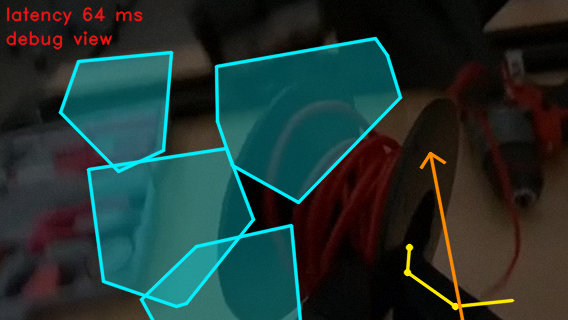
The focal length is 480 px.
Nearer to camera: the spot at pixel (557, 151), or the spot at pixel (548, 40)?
the spot at pixel (557, 151)
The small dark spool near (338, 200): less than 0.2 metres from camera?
yes
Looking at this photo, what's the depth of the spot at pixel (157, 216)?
0.457 metres
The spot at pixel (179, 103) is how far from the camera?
0.580 metres
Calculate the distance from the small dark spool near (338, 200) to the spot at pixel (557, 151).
0.364 metres
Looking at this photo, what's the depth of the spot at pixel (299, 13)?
0.208 metres
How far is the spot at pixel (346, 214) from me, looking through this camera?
0.102 metres
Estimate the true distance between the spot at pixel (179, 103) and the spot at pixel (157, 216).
0.172 metres
